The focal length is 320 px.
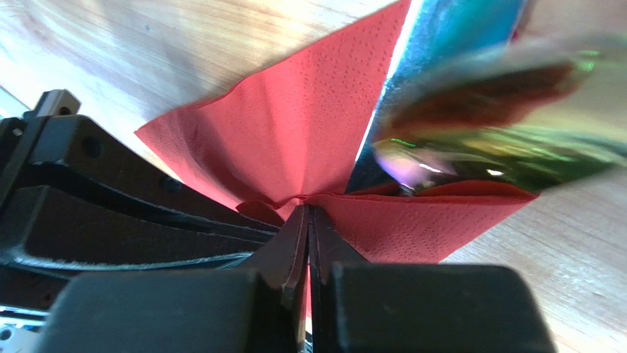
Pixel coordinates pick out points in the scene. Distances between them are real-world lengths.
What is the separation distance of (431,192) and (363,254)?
0.148ft

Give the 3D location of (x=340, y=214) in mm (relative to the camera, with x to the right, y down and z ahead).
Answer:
(13, 16, 129)

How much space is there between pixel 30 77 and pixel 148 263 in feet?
0.92

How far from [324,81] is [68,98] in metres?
0.10

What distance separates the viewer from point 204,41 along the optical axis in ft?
0.38

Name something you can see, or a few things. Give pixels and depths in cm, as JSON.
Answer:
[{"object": "utensils", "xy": [442, 125], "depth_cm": 8.4}]

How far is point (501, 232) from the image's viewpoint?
3.83 inches

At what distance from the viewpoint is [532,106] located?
0.07 m

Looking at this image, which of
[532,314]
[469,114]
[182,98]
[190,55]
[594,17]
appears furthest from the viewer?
[182,98]

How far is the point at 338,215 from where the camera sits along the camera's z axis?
13.0 cm

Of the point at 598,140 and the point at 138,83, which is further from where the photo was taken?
the point at 138,83

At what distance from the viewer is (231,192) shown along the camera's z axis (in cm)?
17.7

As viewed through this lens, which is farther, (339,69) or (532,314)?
(339,69)

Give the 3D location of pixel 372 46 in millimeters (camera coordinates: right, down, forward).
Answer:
(16, -33, 80)

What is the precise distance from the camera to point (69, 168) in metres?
0.10

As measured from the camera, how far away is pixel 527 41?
2.42 inches

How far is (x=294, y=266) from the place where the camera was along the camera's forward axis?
0.257ft

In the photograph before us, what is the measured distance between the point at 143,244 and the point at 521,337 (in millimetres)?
119
